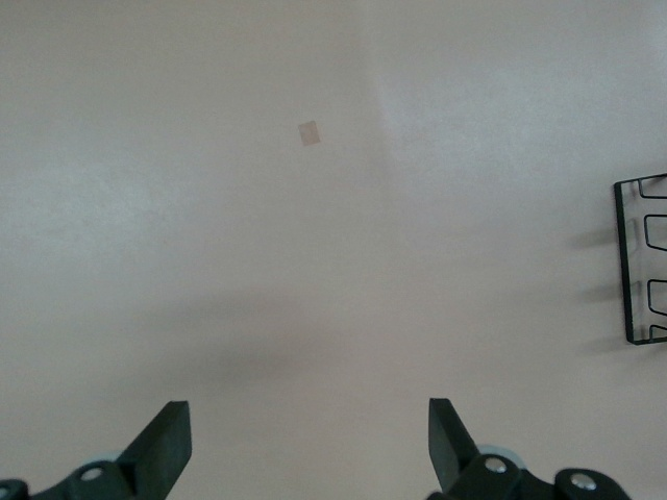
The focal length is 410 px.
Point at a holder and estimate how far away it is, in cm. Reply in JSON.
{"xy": [638, 261], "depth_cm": 54.5}
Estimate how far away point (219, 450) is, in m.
0.598
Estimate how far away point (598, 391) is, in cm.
56.7
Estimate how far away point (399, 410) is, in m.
0.581
